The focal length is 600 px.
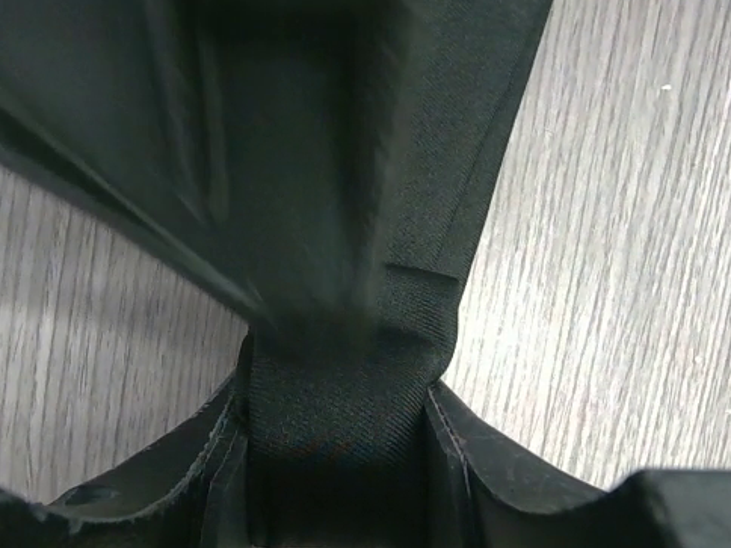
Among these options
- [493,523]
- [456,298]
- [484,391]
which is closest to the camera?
[493,523]

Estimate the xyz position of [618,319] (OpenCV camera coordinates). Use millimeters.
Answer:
(70, 13, 164)

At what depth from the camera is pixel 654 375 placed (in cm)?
16.6

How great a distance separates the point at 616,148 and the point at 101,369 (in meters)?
0.147

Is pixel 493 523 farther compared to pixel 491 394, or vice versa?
pixel 491 394

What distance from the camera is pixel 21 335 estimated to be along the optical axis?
0.470 feet

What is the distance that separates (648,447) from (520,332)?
0.168 feet

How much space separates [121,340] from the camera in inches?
5.78

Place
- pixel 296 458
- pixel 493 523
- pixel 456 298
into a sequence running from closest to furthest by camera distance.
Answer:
pixel 493 523
pixel 296 458
pixel 456 298

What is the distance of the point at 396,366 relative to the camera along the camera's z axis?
12.1 centimetres

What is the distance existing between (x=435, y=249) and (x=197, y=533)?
0.078 meters

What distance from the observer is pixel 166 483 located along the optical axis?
76 mm

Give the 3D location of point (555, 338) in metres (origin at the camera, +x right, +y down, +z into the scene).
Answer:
(0.052, 0.018, 0.162)

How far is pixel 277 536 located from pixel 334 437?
25 mm

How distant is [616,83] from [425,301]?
3.38 inches

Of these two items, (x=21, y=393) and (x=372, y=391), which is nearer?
(x=372, y=391)

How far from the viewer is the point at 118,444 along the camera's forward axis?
147mm

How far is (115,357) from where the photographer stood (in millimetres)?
147

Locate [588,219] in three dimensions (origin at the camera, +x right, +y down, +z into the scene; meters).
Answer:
(0.060, -0.015, 0.162)

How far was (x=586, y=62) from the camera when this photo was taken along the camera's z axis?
0.529 ft

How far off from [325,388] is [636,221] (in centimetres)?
10.2

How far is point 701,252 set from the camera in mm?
167

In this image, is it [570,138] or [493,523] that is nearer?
[493,523]
